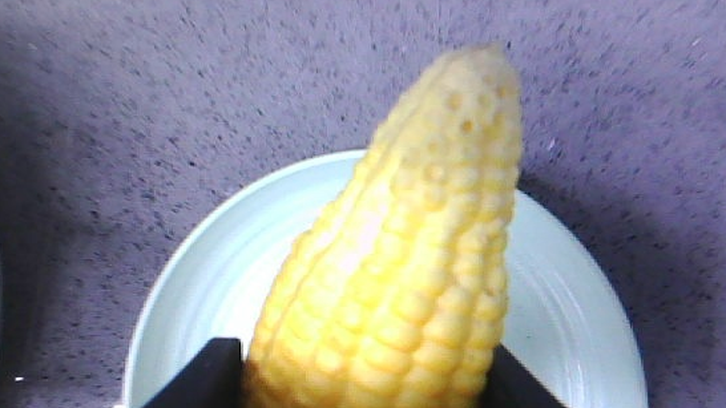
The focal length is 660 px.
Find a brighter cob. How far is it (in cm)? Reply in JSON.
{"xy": [378, 330], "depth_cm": 9.5}
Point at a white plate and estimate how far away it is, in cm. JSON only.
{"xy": [567, 332], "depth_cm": 25.8}
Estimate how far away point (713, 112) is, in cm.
28.2
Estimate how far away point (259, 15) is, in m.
0.306
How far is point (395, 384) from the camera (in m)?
0.096
